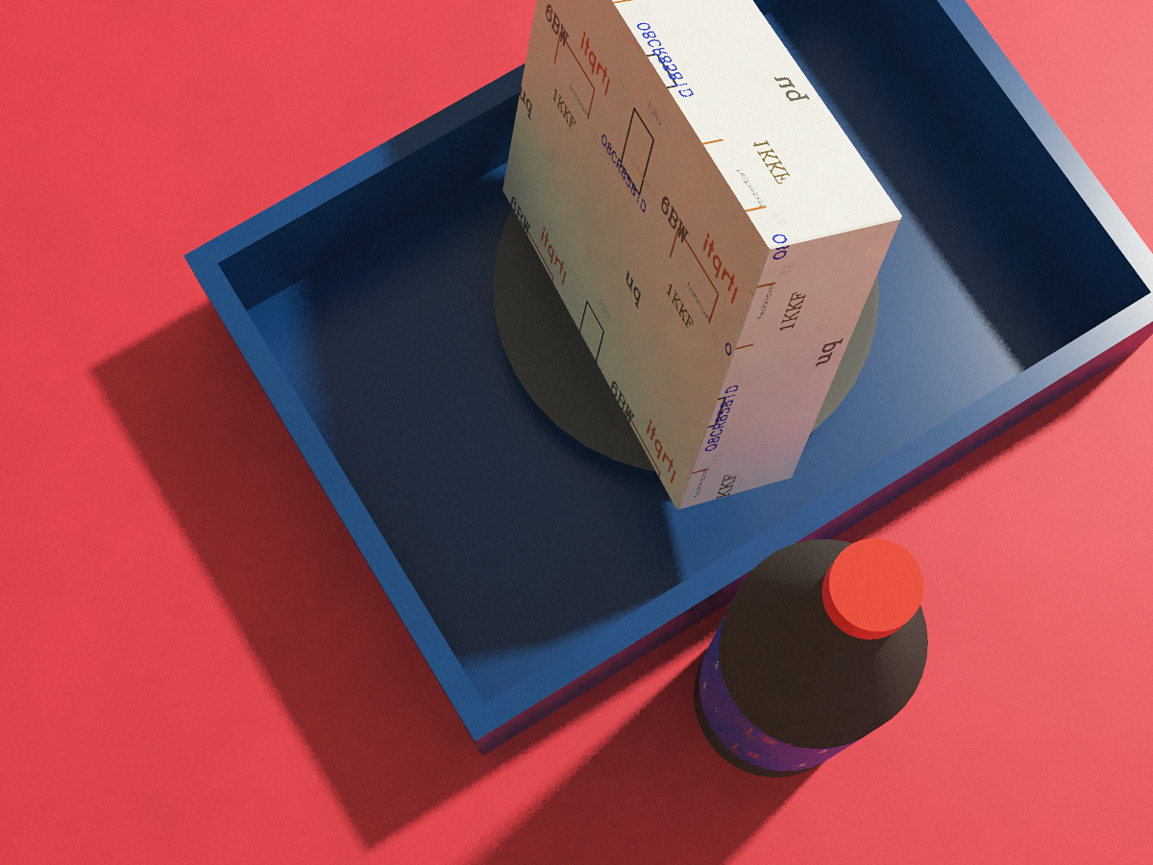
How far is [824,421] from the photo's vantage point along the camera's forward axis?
3.002 ft

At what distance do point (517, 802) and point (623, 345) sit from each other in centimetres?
22.1

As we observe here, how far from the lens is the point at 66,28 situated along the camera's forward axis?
969 millimetres

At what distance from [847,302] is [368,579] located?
0.951 feet

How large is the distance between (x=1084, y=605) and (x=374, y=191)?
1.288 ft

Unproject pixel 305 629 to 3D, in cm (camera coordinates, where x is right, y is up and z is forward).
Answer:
(-12.9, -9.4, 89.1)

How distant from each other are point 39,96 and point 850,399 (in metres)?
0.441

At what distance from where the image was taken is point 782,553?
70.6 centimetres

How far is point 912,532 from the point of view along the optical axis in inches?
35.60

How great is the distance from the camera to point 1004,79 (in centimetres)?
88.4

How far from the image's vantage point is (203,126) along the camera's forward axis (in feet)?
3.137

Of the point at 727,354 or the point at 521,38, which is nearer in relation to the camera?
the point at 727,354

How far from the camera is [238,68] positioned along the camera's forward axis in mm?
964

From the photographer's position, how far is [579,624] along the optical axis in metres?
0.889

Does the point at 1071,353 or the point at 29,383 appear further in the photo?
the point at 29,383

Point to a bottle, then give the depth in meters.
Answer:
(813,654), 0.655 meters

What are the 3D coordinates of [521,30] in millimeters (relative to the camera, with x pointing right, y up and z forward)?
(-29, 209, 971)

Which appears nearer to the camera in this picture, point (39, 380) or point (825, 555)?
point (825, 555)
